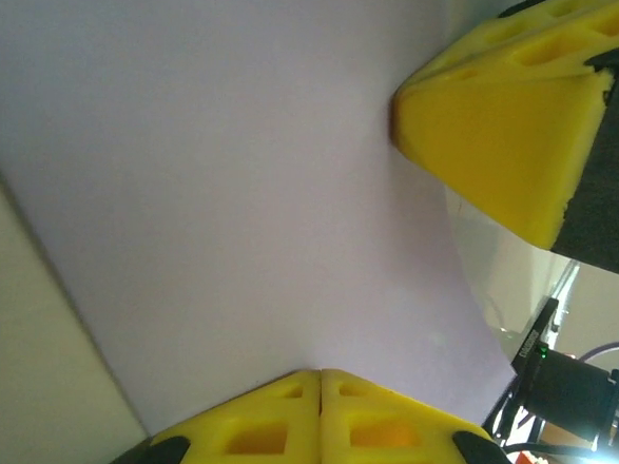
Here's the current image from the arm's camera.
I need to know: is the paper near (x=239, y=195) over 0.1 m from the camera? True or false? False.
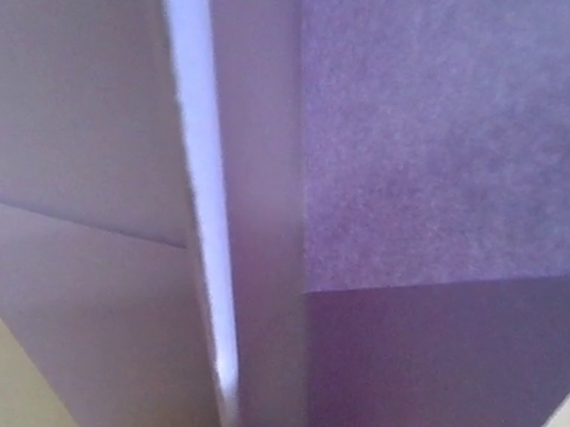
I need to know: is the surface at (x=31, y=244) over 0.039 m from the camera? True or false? True.
